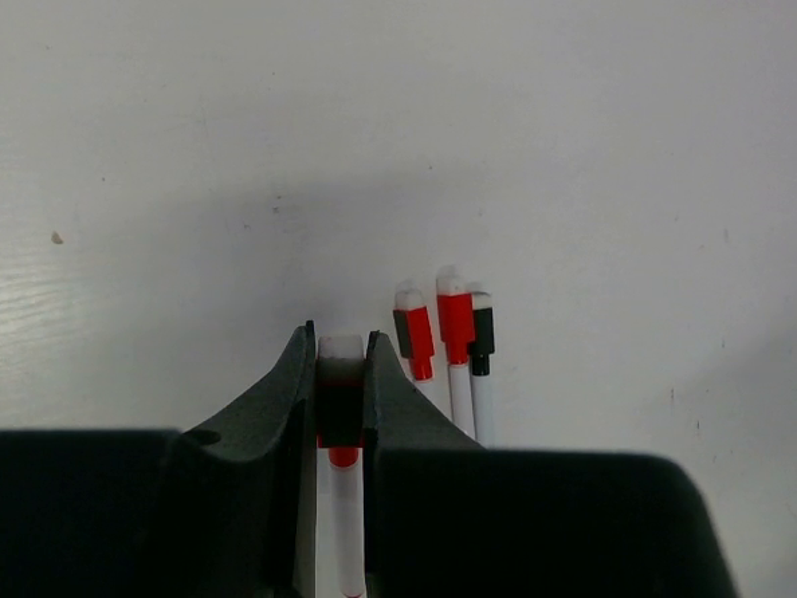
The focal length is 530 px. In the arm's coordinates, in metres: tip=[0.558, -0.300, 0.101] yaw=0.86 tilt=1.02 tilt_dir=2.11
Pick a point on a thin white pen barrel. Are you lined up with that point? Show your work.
Thin white pen barrel: at (458, 373)
Where the gripper would land if lowered vertically: (271, 331)
Gap right in the picture ≈ 0.091 m
Gap up in the picture ≈ -0.021 m
Picture right, in the arm's axes = (cos(yaw), sin(yaw)) = (cos(0.86), sin(0.86)) = (0.652, 0.758)
Picture up, in the arm's axes = (-sin(yaw), cos(yaw)) = (-0.758, 0.652)
Move = gap right · picture right + gap up · picture up = 0.091 · (0.652, 0.758) + (-0.021) · (-0.758, 0.652) = (0.075, 0.055) m
Target = tip + move = (0.558, -0.300) + (0.075, 0.055) = (0.633, -0.245) m
Distance to move = √(0.075² + 0.055²) = 0.093 m
Lined up (within 0.02 m)? 0.093 ≥ 0.02, so no
